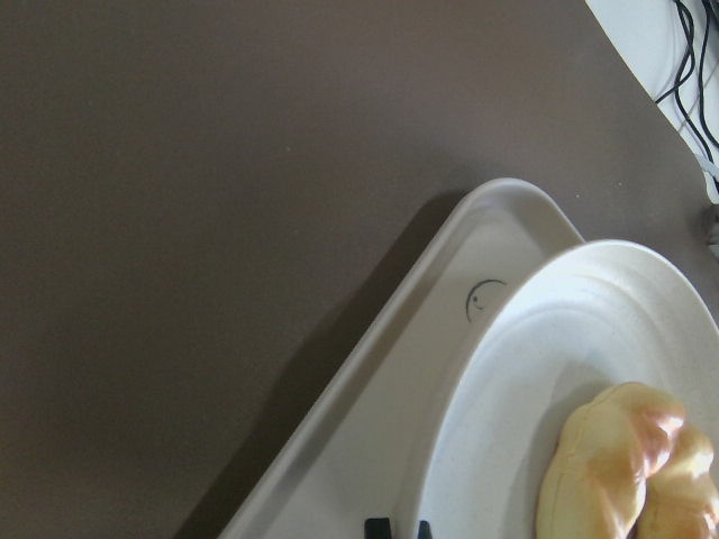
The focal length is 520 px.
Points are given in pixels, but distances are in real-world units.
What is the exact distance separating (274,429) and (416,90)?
152mm

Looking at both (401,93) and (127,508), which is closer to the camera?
(127,508)

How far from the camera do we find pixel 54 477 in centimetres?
13.3

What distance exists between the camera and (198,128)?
167 mm

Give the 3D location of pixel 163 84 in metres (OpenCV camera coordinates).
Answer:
(-0.061, -0.059, 0.163)

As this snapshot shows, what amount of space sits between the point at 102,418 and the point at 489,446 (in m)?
0.128

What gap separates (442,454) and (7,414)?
0.418ft

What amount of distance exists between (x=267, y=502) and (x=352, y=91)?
0.495 feet

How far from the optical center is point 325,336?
178 mm

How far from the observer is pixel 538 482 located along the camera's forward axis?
0.197 m

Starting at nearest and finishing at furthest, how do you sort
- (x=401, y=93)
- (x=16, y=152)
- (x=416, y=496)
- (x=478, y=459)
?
(x=16, y=152), (x=416, y=496), (x=478, y=459), (x=401, y=93)

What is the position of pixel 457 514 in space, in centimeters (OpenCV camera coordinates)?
(3.3, 8.2, 17.8)

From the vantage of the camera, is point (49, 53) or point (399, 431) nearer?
point (49, 53)

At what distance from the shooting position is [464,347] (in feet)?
0.617

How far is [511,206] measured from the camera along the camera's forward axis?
9.64 inches

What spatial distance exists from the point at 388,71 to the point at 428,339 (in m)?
0.113

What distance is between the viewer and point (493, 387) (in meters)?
0.193

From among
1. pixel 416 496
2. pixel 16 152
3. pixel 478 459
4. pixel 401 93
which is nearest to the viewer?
pixel 16 152

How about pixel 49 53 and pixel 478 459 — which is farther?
pixel 478 459

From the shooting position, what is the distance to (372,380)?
18.5 cm

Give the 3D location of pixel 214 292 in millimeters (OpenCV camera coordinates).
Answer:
(-45, 6, 161)

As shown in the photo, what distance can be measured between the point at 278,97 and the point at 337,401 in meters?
0.108

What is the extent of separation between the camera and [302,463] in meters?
0.167
